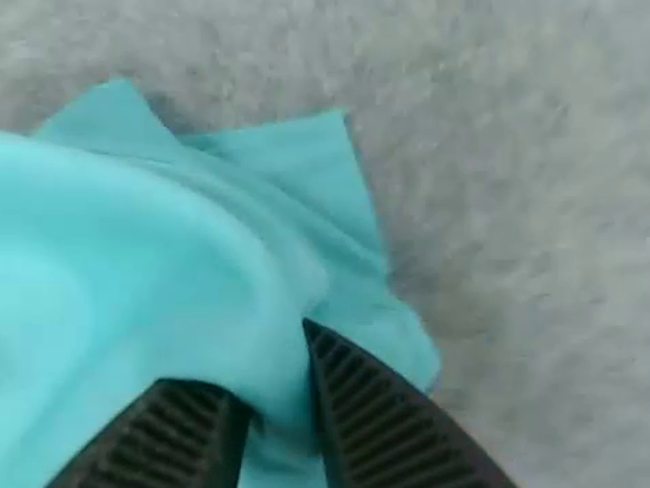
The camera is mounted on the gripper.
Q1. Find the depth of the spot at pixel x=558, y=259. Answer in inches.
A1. Roughly 9.0in

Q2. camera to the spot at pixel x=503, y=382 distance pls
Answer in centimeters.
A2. Roughly 22.2cm

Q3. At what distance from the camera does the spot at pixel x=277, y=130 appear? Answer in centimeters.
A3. Roughly 20.8cm

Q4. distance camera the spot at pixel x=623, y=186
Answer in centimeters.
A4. Roughly 23.5cm

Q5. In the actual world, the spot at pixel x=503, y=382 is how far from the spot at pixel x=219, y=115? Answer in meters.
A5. Roughly 0.137m

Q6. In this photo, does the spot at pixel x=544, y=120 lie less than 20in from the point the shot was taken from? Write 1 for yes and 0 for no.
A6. 1

